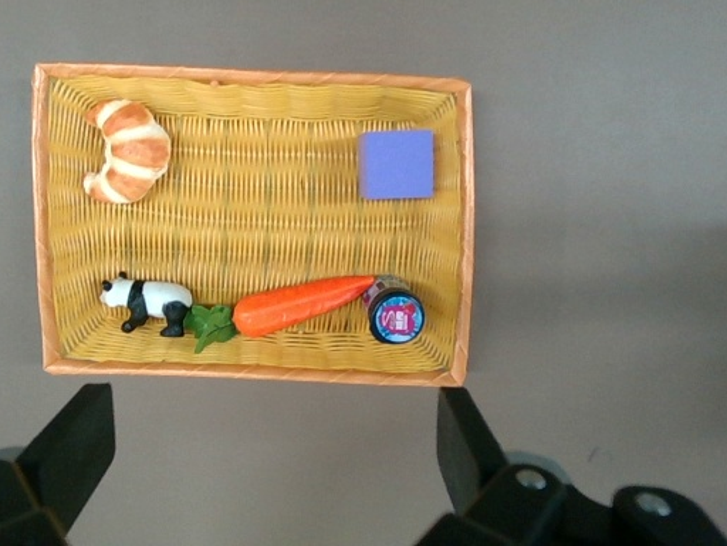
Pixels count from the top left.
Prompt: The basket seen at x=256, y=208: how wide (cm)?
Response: 28 centimeters.

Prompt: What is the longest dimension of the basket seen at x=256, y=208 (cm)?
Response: 40 centimeters.

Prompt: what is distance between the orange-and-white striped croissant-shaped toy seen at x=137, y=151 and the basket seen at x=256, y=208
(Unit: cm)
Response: 13 centimeters.

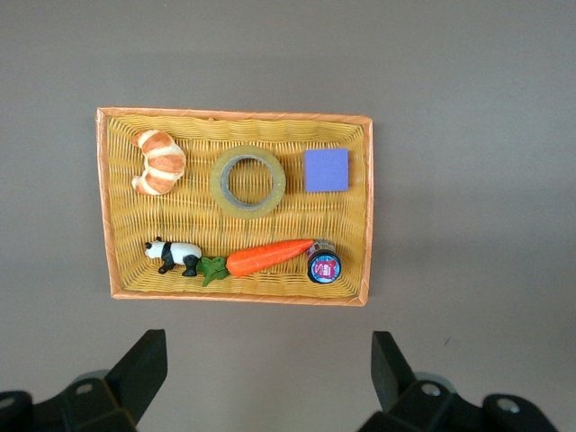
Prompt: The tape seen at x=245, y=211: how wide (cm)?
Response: 11 centimeters.

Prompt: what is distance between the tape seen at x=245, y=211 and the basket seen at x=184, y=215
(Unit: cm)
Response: 12 centimeters.

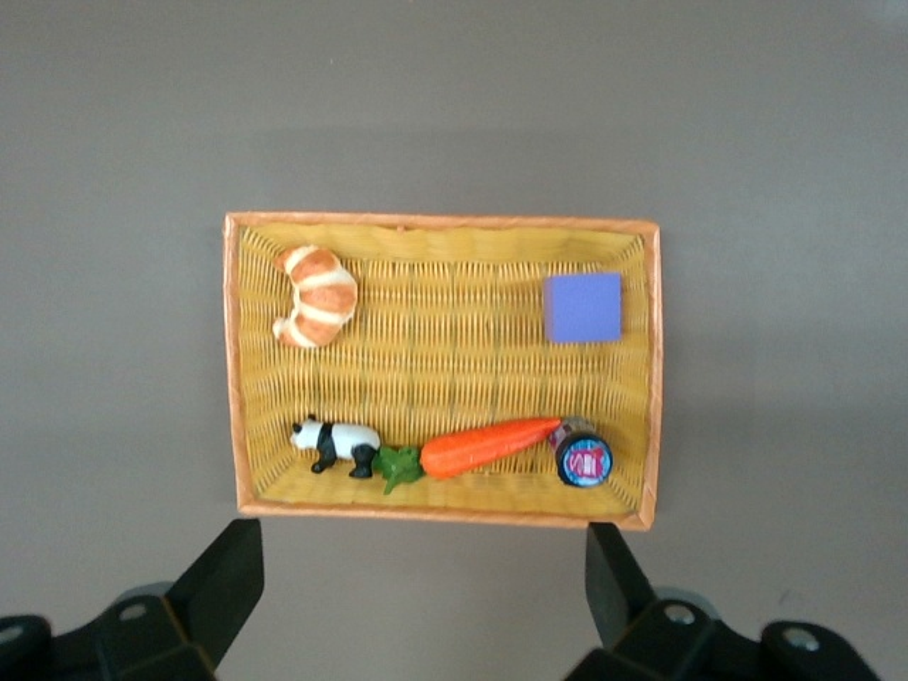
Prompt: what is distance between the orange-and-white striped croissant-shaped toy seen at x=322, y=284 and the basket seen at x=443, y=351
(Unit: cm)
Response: 14 centimeters.

